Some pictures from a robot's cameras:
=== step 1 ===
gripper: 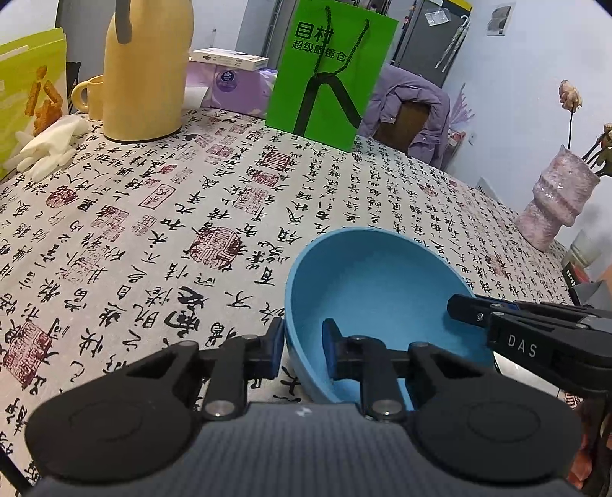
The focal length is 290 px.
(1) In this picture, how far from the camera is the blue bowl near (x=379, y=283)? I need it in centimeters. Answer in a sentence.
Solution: The estimated depth of the blue bowl near (x=379, y=283) from the camera is 21.9 centimetres.
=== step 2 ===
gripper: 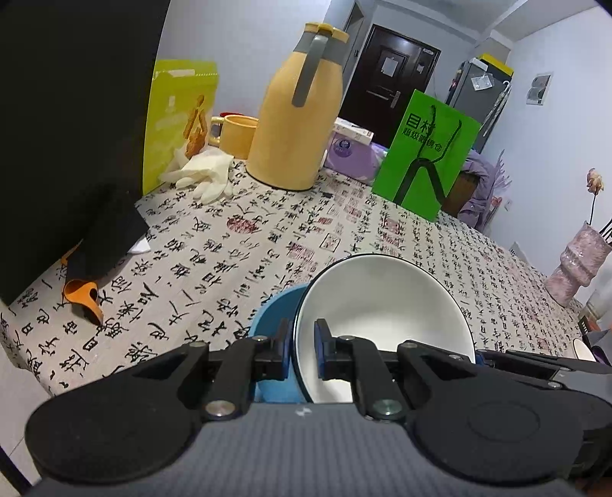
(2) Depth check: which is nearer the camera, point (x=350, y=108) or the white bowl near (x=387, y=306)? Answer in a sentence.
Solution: Of point (x=350, y=108) and the white bowl near (x=387, y=306), nearest the camera position is the white bowl near (x=387, y=306).
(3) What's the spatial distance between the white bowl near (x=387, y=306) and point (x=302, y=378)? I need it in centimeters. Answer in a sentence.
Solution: From the white bowl near (x=387, y=306) to point (x=302, y=378) it is 9.0 centimetres.
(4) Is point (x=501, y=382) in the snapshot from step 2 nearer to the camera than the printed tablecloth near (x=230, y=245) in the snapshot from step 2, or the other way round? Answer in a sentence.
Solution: Looking at the printed tablecloth near (x=230, y=245) in the snapshot from step 2 and point (x=501, y=382) in the snapshot from step 2, the camera sits closer to point (x=501, y=382) in the snapshot from step 2.
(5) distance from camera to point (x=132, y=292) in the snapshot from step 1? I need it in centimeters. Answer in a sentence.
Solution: Point (x=132, y=292) in the snapshot from step 1 appears at a camera distance of 20.3 centimetres.
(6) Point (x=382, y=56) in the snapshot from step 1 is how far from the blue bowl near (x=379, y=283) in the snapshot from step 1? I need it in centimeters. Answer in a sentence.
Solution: The straight-line distance between the blue bowl near (x=379, y=283) in the snapshot from step 1 and point (x=382, y=56) in the snapshot from step 1 is 41.6 centimetres.
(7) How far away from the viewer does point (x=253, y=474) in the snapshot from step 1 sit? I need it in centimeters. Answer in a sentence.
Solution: The distance between the lens and point (x=253, y=474) in the snapshot from step 1 is 4.0 centimetres.
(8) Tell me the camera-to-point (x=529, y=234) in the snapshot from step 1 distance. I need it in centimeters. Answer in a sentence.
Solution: Measured from the camera, point (x=529, y=234) in the snapshot from step 1 is 52.4 centimetres away.
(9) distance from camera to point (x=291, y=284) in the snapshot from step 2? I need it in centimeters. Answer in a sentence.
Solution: From where the picture was taken, point (x=291, y=284) in the snapshot from step 2 is about 34.1 centimetres away.
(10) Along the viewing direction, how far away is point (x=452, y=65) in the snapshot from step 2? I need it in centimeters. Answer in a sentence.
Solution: From the lens, point (x=452, y=65) in the snapshot from step 2 is about 349.1 centimetres away.
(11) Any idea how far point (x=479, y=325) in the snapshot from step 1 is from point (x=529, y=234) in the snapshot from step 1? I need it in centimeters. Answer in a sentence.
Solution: As the crow flies, point (x=479, y=325) in the snapshot from step 1 to point (x=529, y=234) in the snapshot from step 1 is 55.9 centimetres.
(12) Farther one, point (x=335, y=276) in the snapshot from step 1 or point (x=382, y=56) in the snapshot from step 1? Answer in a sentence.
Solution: Ranking point (x=335, y=276) in the snapshot from step 1 and point (x=382, y=56) in the snapshot from step 1 by depth, the farther comes out as point (x=382, y=56) in the snapshot from step 1.
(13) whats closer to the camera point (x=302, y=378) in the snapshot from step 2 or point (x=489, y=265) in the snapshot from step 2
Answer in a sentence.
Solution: Of the two, point (x=302, y=378) in the snapshot from step 2 and point (x=489, y=265) in the snapshot from step 2, the one nearest the camera is point (x=302, y=378) in the snapshot from step 2.
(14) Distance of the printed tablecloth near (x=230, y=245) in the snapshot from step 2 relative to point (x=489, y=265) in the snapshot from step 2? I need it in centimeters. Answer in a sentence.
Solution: The real-world distance between point (x=489, y=265) in the snapshot from step 2 and the printed tablecloth near (x=230, y=245) in the snapshot from step 2 is approximately 59.6 centimetres.
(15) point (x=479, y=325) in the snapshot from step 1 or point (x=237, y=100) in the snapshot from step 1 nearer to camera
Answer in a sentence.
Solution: Looking at point (x=479, y=325) in the snapshot from step 1 and point (x=237, y=100) in the snapshot from step 1, the camera sits closer to point (x=479, y=325) in the snapshot from step 1.
